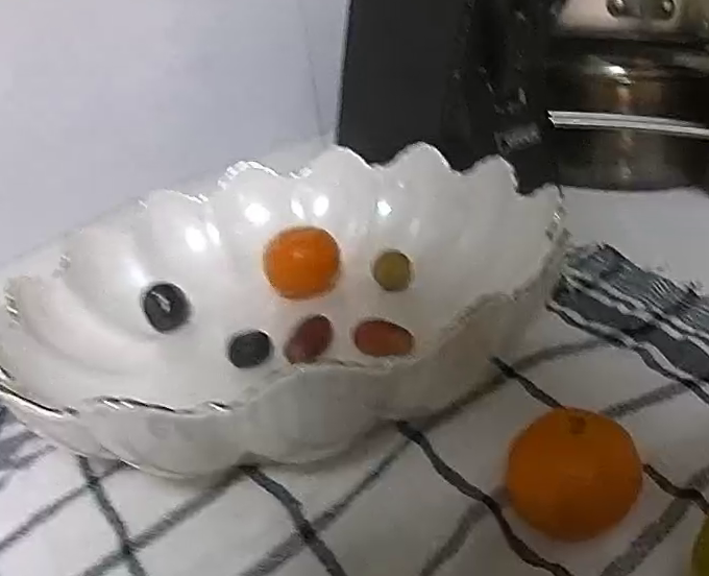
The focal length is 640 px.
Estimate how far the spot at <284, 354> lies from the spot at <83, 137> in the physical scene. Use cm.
24.2
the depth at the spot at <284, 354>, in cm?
30.4
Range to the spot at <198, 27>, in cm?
44.9
